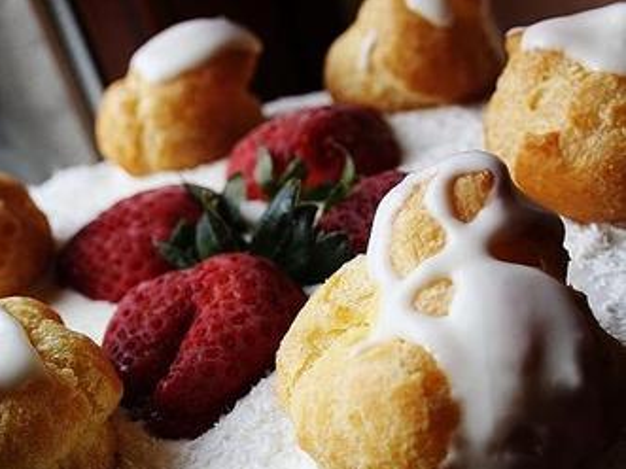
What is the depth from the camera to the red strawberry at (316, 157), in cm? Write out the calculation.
Edges: (226, 174), (394, 132)
Actual size across the line of sight ≈ 3.5 cm
Size in the image = √((394 - 226)² + (174 - 132)²) = 173 px
Focal length ≈ 1730 px
Depth = focal length × actual size / size in the image = 1730 × 3.5 / 173 = 35.0 cm
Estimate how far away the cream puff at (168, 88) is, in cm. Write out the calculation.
Edges: (96, 111), (261, 111)
Actual size across the line of sight ≈ 3.6 cm
Size in the image = 261 - 96 = 165 px
Depth = focal length × actual size / size in the image = 1730 × 3.6 / 165 = 37.7 cm
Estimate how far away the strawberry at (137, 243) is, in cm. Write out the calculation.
Edges: (66, 285), (198, 200)
Actual size across the line of sight ≈ 3.1 cm
Size in the image = √((198 - 66)² + (285 - 200)²) = 157 px
Depth = focal length × actual size / size in the image = 1730 × 3.1 / 157 = 34.2 cm
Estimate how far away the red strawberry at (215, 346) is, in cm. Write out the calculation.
Edges: (129, 411), (278, 267)
Actual size across the line of sight ≈ 3.6 cm
Size in the image = √((278 - 129)² + (411 - 267)²) = 207 px
Depth = focal length × actual size / size in the image = 1730 × 3.6 / 207 = 30.1 cm
